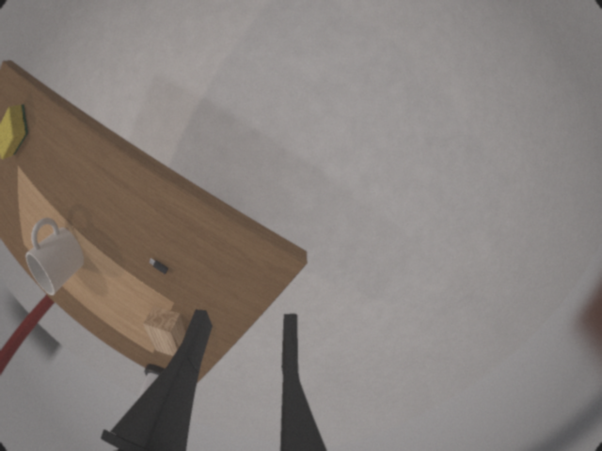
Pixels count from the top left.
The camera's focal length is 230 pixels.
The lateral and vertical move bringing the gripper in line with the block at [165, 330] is 154 millimetres left and 137 millimetres down.
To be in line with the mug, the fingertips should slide 320 millimetres left.
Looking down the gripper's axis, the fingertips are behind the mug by 68 millimetres.
